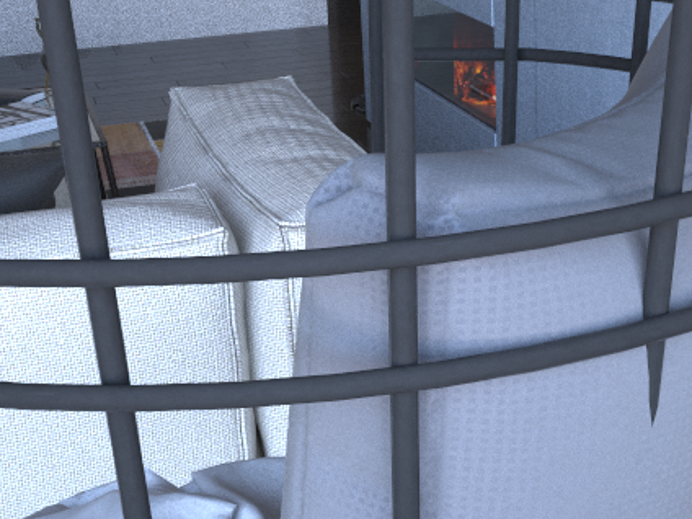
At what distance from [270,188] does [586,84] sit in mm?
1304

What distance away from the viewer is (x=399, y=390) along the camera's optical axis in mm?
591

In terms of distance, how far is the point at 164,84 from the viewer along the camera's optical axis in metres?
6.16

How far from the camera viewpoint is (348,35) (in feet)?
23.1

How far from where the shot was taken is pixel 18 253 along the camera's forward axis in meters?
2.01

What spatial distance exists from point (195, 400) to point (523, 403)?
0.14 m

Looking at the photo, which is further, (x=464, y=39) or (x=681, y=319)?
(x=464, y=39)

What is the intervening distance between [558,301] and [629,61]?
1.89 feet

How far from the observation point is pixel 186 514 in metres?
1.01

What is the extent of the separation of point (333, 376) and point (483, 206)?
9 cm

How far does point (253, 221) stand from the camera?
217 cm

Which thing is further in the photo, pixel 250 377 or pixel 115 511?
pixel 250 377

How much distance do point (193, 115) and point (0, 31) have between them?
4.44 m

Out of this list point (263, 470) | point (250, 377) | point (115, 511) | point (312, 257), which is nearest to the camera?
point (312, 257)

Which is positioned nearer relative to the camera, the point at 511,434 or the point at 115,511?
the point at 511,434

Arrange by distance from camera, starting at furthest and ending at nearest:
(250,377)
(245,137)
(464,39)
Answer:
(464,39) → (245,137) → (250,377)

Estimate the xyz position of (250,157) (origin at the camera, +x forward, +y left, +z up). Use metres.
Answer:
(2.41, 0.16, 0.17)

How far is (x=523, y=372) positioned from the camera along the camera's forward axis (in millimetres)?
603

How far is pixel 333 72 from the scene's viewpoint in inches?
244

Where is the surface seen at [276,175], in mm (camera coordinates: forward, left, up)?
(2271, 109, 132)

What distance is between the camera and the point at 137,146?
16.8 feet

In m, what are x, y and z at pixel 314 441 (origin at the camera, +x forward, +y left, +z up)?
(0.67, 0.01, -0.08)

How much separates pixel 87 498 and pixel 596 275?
637mm
